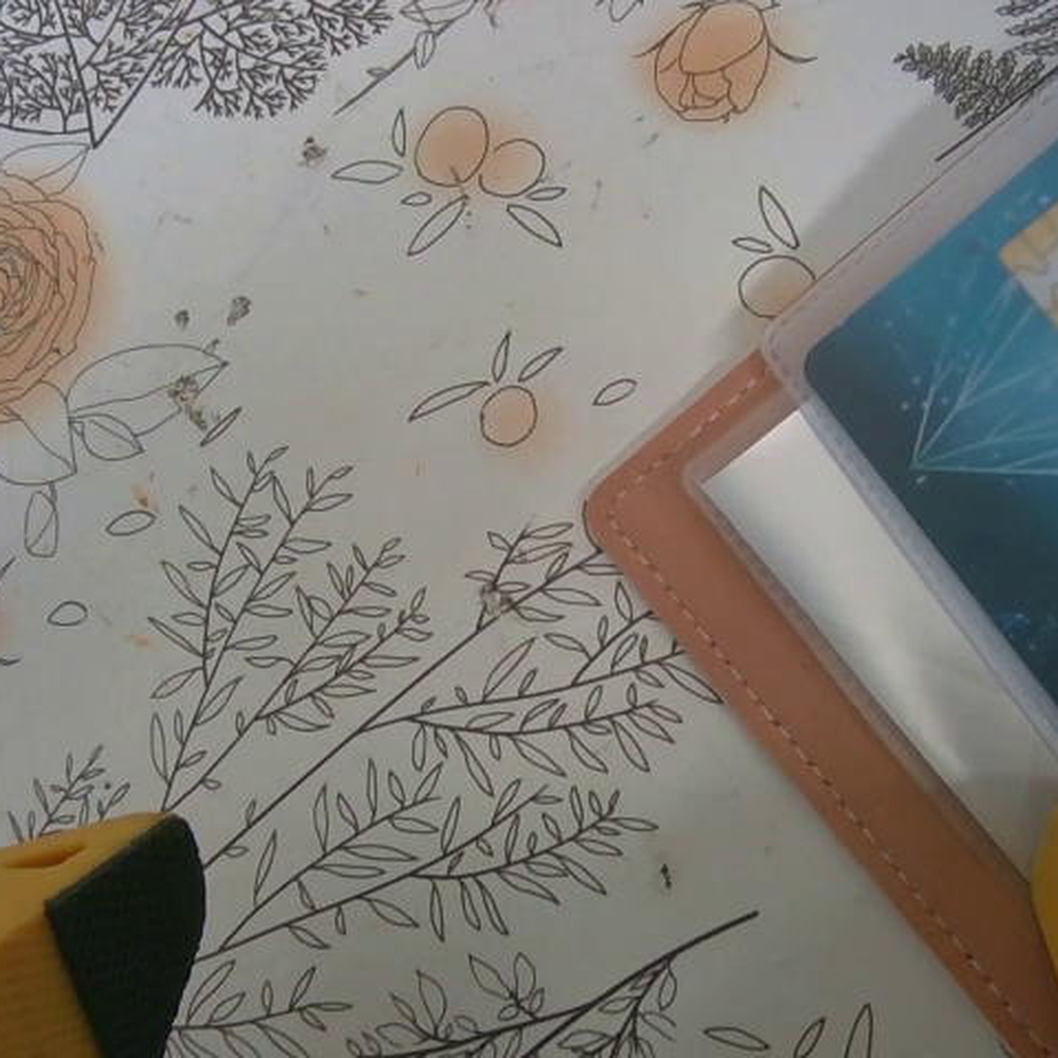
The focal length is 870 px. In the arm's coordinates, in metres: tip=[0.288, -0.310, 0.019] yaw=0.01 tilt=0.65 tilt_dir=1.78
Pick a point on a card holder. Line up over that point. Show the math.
Card holder: at (781, 688)
Where the gripper would land: (630, 834)
Offset right in the image ≈ 0.019 m
Offset up in the image ≈ 0.017 m
Image right, in the arm's axes = (cos(yaw), sin(yaw)) = (cos(0.01), sin(0.01)) = (1.000, 0.010)
Image up, in the arm's axes = (-sin(yaw), cos(yaw)) = (-0.010, 1.000)
Move = offset right × image right + offset up × image up = 0.019 × (1.000, 0.010) + 0.017 × (-0.010, 1.000) = (0.019, 0.017) m
Target = tip + move = (0.288, -0.310) + (0.019, 0.017) = (0.307, -0.293) m
Distance to move = √(0.019² + 0.017²) = 0.025 m
Already lined up (within 0.02 m)? 0.025 ≥ 0.02, so no
